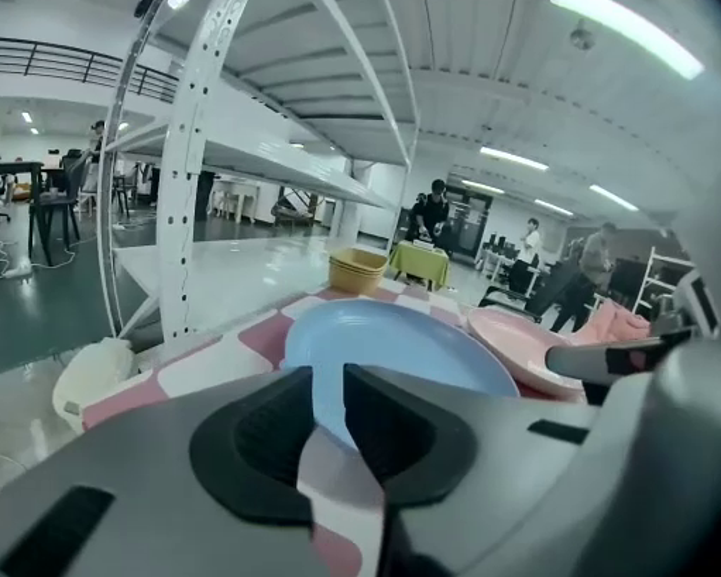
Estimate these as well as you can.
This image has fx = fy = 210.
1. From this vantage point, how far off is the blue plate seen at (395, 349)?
11.0 inches.
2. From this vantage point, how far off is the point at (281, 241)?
47.1 inches.
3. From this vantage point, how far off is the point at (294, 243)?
49.0 inches.
